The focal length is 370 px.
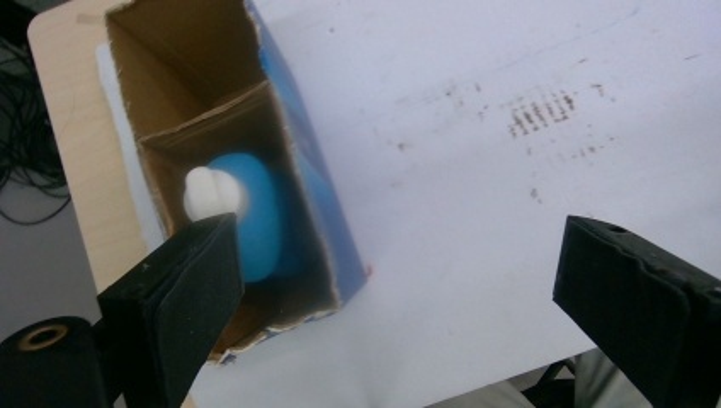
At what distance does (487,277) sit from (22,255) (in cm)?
146.9

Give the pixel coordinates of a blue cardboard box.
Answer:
[339,255]

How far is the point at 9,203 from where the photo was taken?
120.3 cm

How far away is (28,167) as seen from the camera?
1172 millimetres

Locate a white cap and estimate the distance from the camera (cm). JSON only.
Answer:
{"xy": [211, 192], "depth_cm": 19.8}

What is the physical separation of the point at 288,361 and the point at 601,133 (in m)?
0.399

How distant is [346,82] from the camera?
0.406 meters

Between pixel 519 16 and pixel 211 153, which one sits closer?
pixel 211 153

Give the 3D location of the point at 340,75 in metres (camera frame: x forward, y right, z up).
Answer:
(0.407, -0.022, 0.142)

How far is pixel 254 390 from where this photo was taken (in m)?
0.382

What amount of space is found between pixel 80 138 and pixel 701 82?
2.286ft

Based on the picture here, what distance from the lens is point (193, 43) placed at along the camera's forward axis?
1.034ft

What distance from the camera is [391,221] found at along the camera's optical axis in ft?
1.269

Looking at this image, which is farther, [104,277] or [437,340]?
[104,277]

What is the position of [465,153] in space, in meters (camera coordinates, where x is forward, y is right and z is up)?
(0.387, 0.109, 0.053)

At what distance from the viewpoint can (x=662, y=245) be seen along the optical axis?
0.361 metres

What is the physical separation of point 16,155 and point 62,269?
394 mm

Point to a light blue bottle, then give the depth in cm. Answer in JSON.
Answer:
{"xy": [259, 218], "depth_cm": 22.3}

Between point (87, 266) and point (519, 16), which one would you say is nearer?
point (519, 16)

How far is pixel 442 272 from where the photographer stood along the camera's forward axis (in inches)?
14.86
